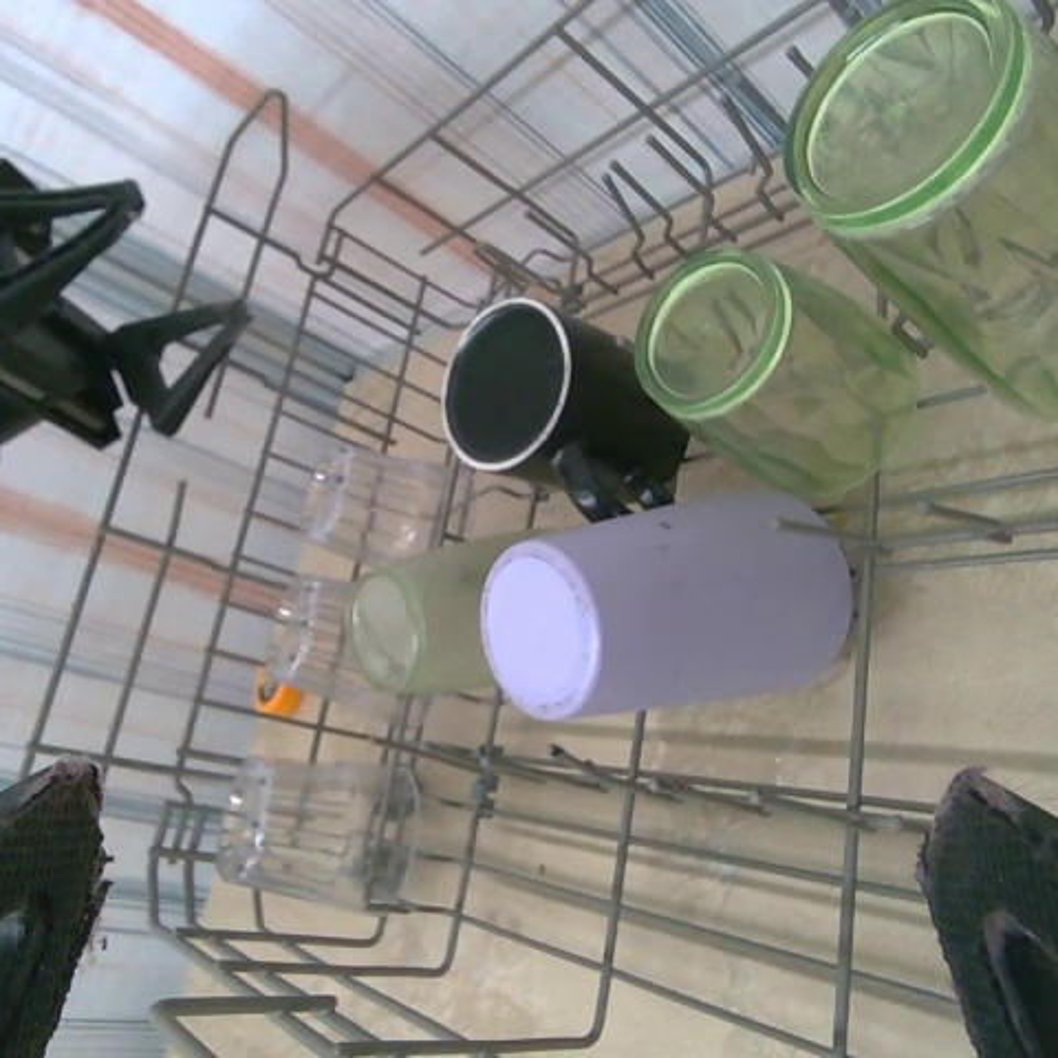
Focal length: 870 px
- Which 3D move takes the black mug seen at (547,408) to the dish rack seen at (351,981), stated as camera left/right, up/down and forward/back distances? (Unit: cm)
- Left 11.1 centimetres / down 32.7 centimetres / forward 15.7 centimetres
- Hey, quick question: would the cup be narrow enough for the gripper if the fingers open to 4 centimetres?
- No
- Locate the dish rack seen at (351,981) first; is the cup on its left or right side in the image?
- Right
